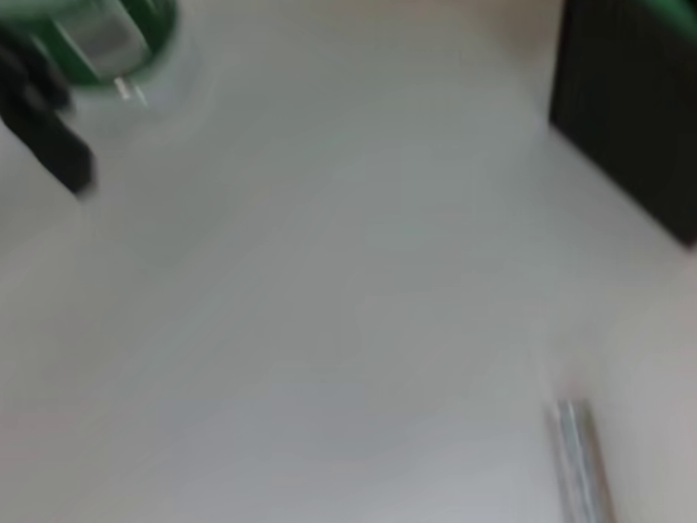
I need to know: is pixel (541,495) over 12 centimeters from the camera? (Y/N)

Y

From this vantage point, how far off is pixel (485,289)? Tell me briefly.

I'd estimate 31.0 centimeters.

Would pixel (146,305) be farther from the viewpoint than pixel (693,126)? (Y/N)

Y

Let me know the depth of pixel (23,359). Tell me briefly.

About 32.6 centimeters.

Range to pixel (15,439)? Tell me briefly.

Around 31.6 centimeters.

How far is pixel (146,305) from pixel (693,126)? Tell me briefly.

It comes to 19.1 centimeters.

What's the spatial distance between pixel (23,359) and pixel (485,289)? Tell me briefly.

About 16.4 centimeters apart.

